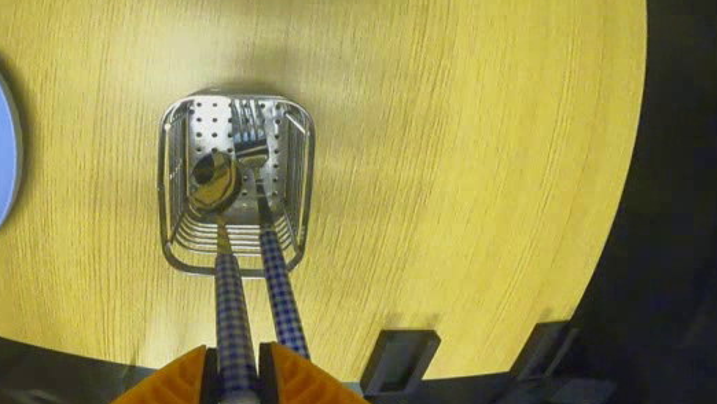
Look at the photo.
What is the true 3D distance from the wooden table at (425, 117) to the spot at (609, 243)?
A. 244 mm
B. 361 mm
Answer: A. 244 mm
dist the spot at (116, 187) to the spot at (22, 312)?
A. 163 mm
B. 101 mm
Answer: A. 163 mm
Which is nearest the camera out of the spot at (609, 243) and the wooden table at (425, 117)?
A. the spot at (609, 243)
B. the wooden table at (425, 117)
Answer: B. the wooden table at (425, 117)
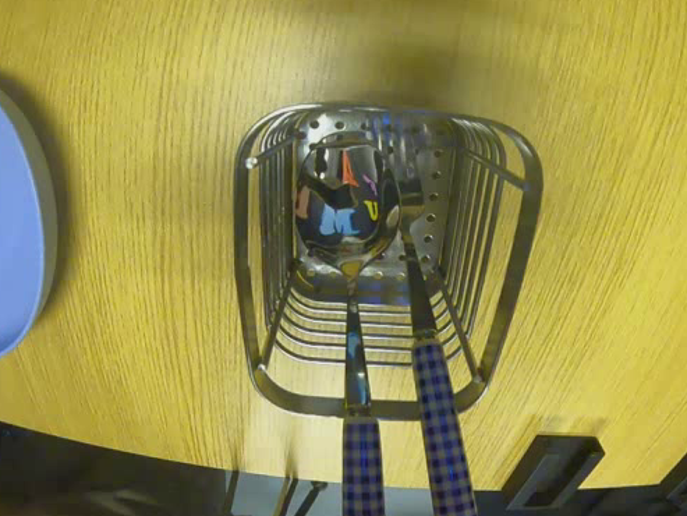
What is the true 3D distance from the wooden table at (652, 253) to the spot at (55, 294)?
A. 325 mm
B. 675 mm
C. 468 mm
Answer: A. 325 mm
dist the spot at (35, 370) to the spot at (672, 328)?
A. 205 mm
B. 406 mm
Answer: B. 406 mm
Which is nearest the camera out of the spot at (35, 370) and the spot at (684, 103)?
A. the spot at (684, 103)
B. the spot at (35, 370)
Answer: A. the spot at (684, 103)
